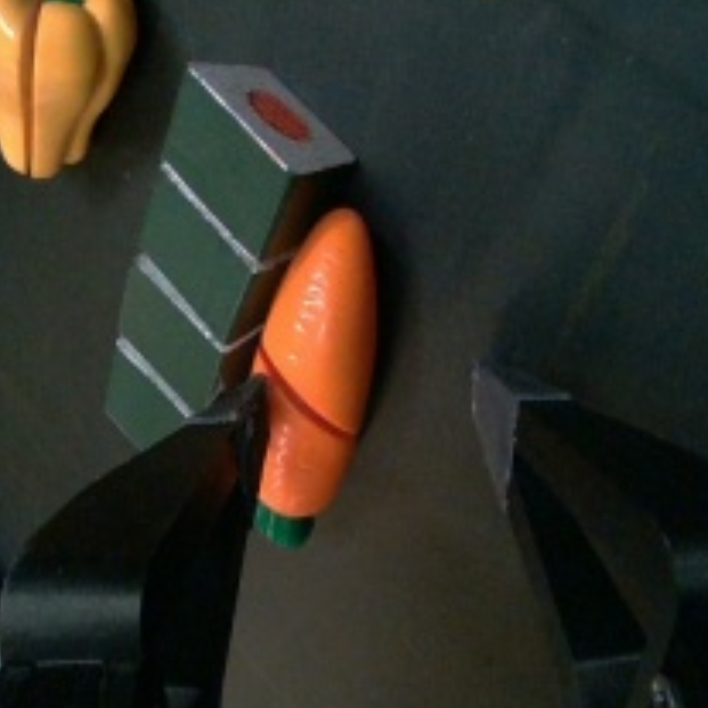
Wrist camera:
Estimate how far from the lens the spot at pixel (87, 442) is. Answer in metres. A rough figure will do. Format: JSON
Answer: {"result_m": 0.25}
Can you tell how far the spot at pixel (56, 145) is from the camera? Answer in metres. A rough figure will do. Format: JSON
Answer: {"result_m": 0.18}
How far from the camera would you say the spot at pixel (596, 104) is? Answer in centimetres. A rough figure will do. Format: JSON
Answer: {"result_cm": 13}
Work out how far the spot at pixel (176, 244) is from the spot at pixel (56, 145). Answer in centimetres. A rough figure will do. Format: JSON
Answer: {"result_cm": 7}
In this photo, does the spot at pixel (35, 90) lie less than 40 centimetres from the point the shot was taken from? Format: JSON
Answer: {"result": true}
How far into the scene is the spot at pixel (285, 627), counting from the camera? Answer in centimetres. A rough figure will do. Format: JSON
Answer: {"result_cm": 22}
